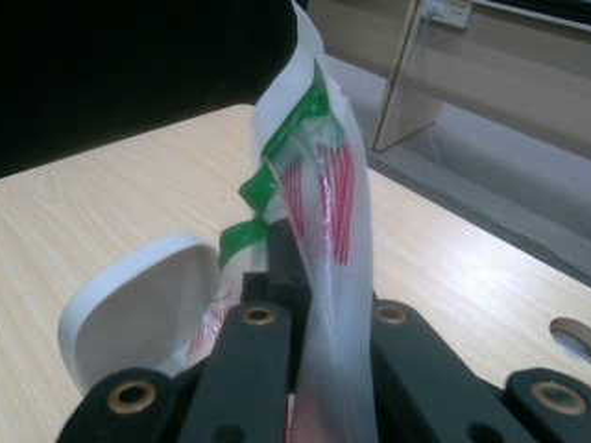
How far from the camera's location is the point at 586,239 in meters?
1.681

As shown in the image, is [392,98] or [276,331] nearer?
[276,331]

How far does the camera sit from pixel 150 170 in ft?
1.635

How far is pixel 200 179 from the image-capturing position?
497 mm

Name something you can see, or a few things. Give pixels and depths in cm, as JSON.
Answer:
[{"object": "white lid", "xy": [139, 320], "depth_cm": 15.8}]

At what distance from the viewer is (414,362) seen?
0.063 metres

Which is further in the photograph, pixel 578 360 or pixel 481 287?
pixel 481 287

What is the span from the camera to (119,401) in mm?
55

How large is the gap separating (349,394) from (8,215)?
18.16 inches

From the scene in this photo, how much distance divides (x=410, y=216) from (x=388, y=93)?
141.2cm

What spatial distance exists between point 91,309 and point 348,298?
3.82 inches

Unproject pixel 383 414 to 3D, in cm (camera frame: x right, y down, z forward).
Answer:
(1.4, 3.1, 6.5)

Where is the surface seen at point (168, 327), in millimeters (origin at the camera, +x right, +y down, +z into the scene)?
(-59, 49, 182)

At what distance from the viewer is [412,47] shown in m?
1.668

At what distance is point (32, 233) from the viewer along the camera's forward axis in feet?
1.274

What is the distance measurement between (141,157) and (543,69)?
4.723 ft

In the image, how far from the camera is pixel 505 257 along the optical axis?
47.1 cm

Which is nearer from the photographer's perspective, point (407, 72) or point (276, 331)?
point (276, 331)
